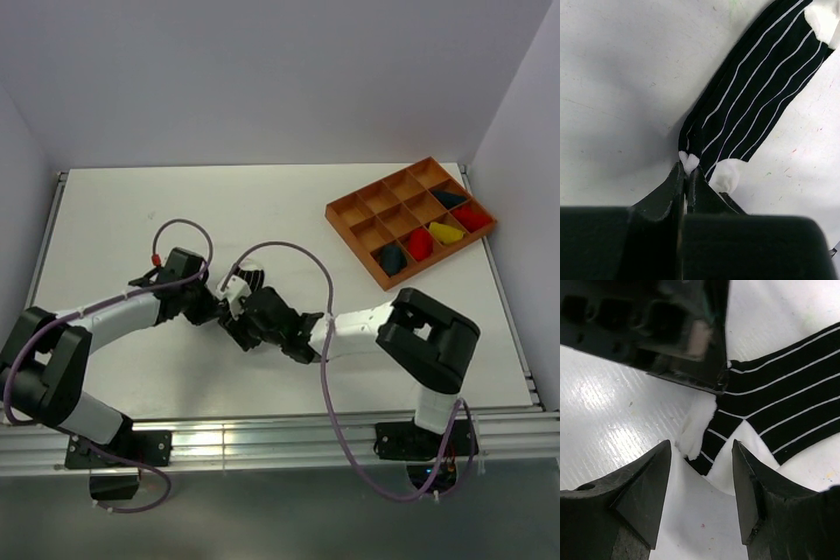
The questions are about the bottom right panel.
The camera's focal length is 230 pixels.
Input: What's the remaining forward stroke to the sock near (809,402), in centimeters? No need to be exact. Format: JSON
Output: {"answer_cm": 4}
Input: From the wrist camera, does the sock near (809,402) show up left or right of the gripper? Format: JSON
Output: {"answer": "right"}
